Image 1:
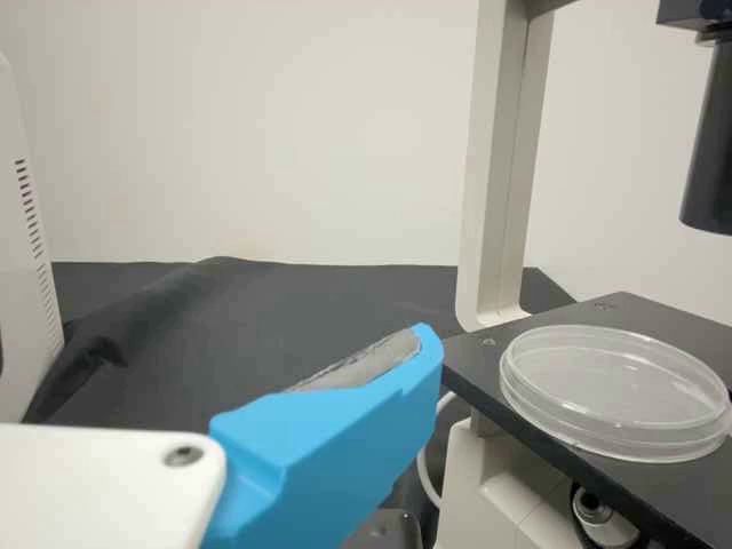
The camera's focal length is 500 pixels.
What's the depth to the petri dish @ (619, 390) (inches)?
8.5
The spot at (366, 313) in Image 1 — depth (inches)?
30.9
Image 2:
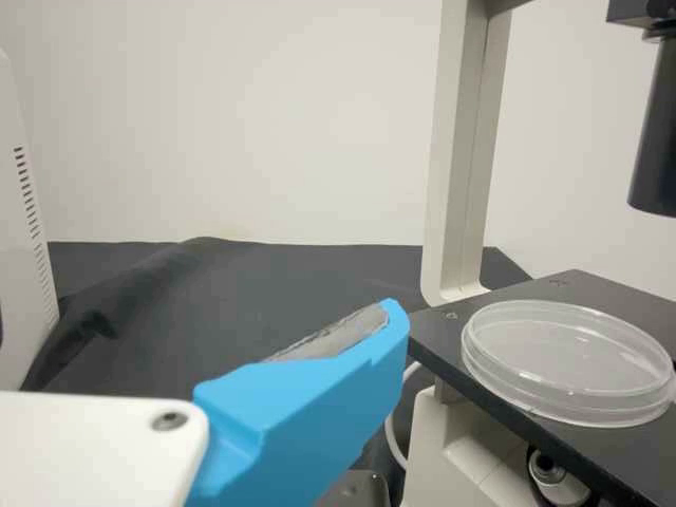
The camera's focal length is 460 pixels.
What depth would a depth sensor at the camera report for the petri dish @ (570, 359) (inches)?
8.5
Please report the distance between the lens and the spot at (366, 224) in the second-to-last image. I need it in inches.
37.9
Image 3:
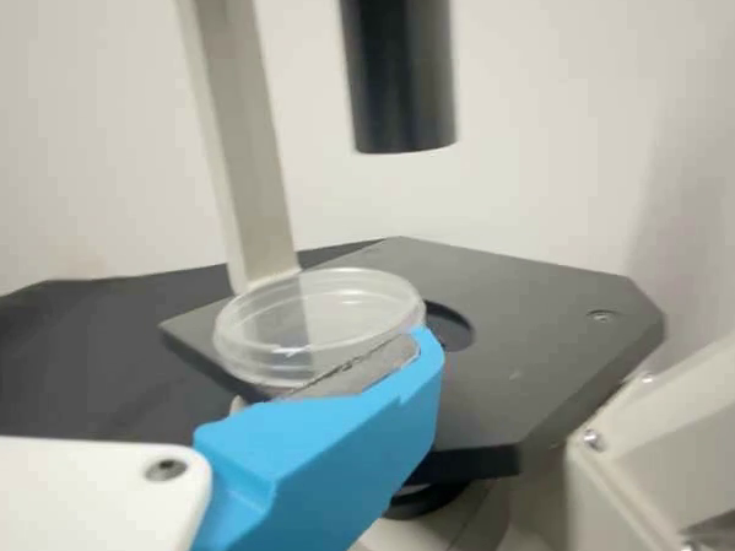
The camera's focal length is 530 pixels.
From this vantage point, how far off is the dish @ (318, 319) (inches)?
9.4
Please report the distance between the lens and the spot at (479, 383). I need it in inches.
7.1
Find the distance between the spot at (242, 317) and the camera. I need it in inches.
9.5
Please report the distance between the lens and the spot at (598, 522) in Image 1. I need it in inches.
8.1
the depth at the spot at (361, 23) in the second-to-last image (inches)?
33.3
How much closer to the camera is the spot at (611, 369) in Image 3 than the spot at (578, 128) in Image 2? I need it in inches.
26.3
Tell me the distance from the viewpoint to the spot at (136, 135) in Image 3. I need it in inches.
34.5
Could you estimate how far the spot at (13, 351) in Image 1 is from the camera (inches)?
19.9
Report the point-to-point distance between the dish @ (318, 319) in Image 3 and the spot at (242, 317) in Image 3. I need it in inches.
1.4
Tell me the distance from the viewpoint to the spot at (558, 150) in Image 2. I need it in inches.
34.2
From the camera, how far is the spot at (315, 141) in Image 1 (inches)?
36.1
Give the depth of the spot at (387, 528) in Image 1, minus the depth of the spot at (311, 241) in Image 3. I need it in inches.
-25.7
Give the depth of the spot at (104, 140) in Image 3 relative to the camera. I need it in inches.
34.4
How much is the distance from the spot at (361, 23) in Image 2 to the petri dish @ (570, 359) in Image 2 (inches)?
31.0
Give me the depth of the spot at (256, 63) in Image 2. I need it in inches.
34.6
